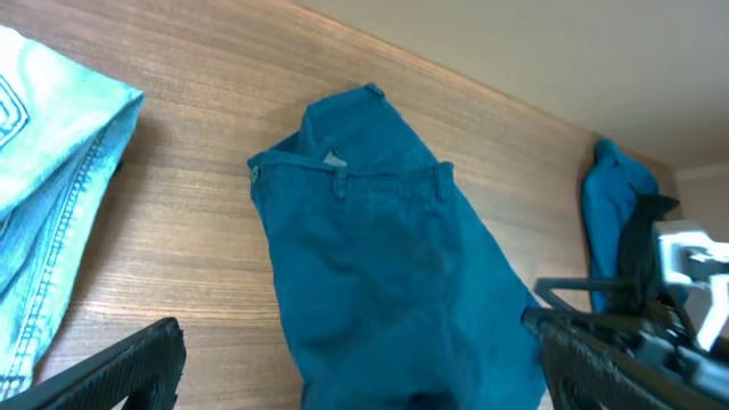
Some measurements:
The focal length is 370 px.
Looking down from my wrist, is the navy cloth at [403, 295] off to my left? No
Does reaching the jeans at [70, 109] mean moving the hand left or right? Left
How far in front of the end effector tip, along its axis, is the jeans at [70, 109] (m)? 0.181 m
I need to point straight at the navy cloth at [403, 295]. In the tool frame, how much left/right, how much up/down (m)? Right 0.044 m, down 0.207 m
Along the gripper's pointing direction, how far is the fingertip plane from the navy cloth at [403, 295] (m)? 0.267 m
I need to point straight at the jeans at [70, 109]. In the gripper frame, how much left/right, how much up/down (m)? Left 0.201 m, up 0.022 m
